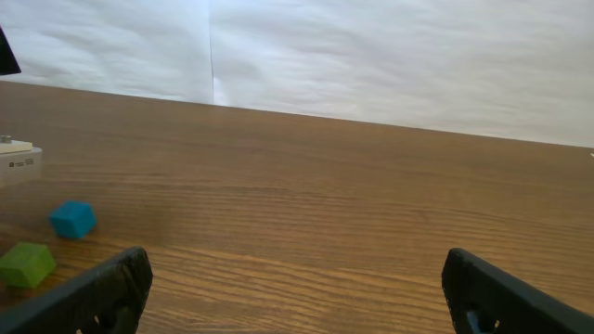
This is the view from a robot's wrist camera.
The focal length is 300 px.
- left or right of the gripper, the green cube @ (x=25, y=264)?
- left
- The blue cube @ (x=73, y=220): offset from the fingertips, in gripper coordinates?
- left: 22.8 centimetres, down: 11.6 centimetres and forward: 16.8 centimetres
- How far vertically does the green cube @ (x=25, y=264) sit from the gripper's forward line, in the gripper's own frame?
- down: 11.6 centimetres
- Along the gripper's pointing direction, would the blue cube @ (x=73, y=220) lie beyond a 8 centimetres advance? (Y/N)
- Y
